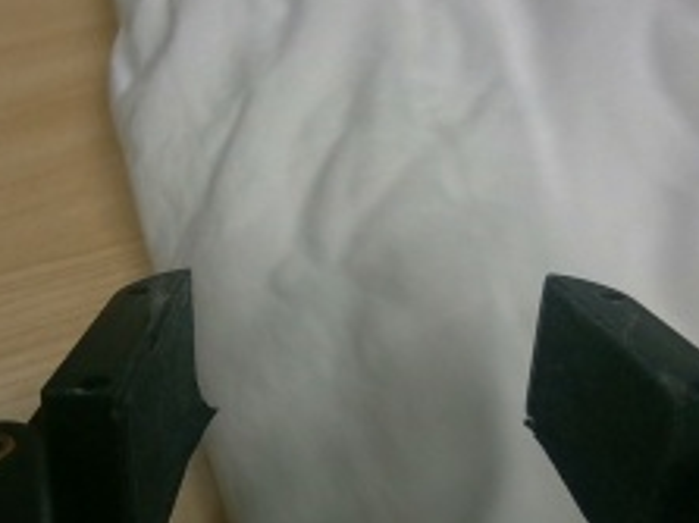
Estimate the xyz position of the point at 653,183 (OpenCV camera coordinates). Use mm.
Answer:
(86, -22, 200)

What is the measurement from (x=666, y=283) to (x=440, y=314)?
0.062 m

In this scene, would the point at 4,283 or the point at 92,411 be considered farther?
the point at 4,283

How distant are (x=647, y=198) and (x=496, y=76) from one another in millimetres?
60

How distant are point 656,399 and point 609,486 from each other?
15 millimetres

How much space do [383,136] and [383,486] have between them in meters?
0.103

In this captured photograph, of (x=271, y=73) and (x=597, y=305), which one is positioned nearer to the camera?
(x=597, y=305)

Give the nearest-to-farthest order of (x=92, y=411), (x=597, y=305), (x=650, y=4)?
1. (x=92, y=411)
2. (x=597, y=305)
3. (x=650, y=4)

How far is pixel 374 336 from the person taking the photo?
0.521 feet

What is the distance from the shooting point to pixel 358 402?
149 mm

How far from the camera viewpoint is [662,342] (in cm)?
8.4

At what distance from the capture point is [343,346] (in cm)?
15.8

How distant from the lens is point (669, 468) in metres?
0.075

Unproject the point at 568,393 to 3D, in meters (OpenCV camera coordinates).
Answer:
(0.030, 0.018, 0.095)

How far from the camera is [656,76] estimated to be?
229 millimetres

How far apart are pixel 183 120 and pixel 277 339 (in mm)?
74

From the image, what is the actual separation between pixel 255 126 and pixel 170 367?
0.117 metres

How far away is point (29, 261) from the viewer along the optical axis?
0.514 ft

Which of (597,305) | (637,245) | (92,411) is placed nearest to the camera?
(92,411)

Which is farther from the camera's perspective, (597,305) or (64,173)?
(64,173)

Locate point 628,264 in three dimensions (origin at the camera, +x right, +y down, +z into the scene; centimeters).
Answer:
(7.2, 0.1, 18.1)

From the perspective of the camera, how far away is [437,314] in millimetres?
162

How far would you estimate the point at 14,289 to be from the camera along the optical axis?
0.498 feet
